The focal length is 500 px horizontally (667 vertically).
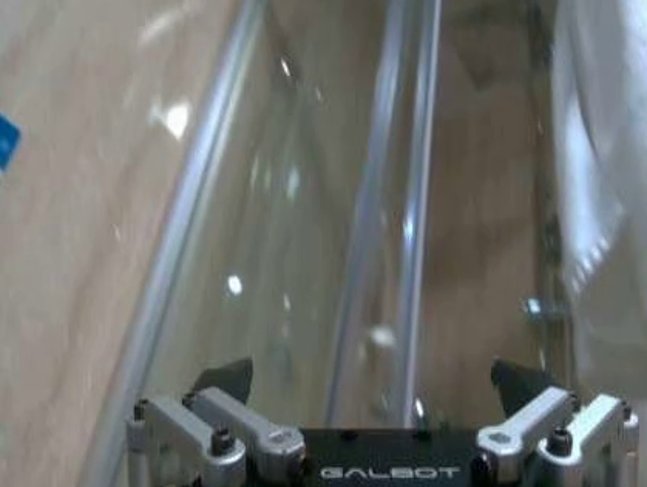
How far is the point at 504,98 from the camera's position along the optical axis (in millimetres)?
1424

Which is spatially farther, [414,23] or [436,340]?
[436,340]

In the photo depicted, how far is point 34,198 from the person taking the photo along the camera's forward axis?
701 mm

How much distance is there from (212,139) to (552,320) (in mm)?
906

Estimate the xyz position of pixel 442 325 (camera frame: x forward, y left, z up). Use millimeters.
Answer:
(1465, -347, -176)

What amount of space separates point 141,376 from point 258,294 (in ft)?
0.730

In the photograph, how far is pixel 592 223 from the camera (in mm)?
468

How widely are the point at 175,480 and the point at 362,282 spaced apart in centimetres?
44.0

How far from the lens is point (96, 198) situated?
0.770 m

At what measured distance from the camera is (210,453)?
129 millimetres

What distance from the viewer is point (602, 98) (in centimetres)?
48.7

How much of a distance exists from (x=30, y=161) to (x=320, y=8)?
0.617 meters

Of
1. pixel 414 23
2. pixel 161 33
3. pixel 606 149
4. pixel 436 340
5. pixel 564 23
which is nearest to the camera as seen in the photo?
pixel 606 149

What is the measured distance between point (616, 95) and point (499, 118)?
1141 millimetres

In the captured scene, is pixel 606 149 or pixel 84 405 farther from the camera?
pixel 84 405

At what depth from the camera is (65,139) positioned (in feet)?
2.427

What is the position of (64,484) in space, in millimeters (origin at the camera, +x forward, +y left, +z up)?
(694, 340, -237)

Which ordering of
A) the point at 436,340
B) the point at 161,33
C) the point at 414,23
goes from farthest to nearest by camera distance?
the point at 436,340
the point at 161,33
the point at 414,23

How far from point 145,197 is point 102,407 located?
9.85 inches

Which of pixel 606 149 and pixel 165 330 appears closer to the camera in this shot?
pixel 606 149

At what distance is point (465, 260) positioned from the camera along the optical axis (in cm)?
150.8

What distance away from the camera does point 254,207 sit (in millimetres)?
939

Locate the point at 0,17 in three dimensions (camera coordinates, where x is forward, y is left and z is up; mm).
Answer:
(690, 435, 229)
